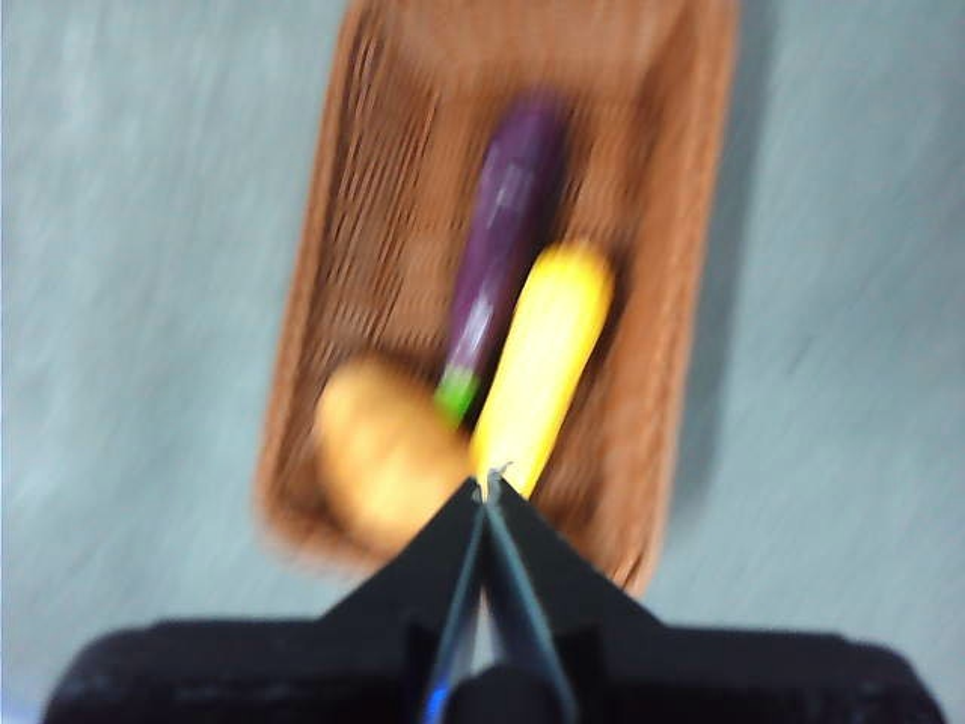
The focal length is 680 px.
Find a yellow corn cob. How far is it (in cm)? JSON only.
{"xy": [551, 355], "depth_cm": 30.9}
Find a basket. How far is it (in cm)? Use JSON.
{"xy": [377, 198], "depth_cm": 36.1}
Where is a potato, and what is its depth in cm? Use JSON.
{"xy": [383, 462], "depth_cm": 29.2}
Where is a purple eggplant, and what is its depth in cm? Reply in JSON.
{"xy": [505, 227], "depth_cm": 32.4}
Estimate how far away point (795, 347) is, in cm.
33.4
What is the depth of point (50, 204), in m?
0.462
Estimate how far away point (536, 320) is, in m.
0.312
